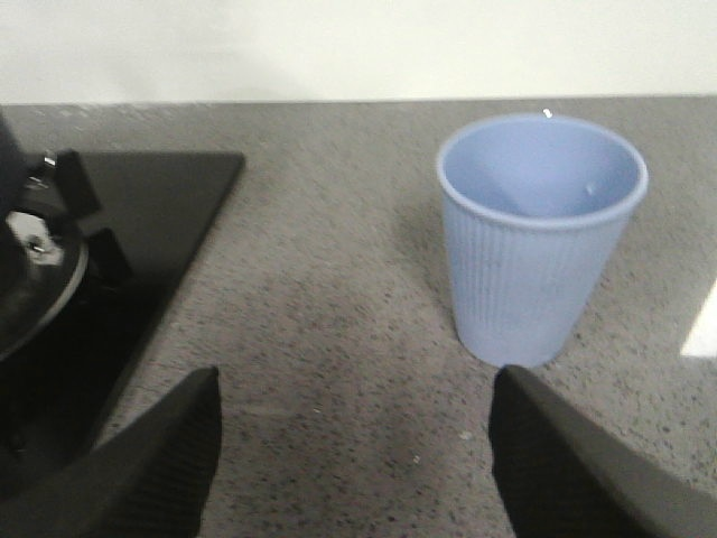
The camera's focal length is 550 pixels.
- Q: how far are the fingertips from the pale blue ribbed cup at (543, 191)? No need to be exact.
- Estimated at 18 cm.
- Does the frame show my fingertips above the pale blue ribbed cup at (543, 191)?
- No.
